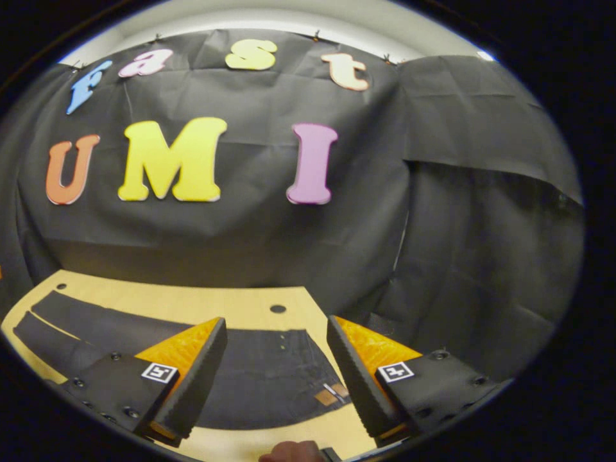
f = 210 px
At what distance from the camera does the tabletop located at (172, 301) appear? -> Estimated at 0.511 metres.
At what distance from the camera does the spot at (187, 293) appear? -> Estimated at 0.579 metres.
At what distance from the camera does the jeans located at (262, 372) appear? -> Estimated at 0.336 metres.
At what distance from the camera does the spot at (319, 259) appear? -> Estimated at 0.762 metres.
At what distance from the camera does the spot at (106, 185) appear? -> Estimated at 0.377 metres.
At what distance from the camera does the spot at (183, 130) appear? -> Estimated at 0.450 metres.
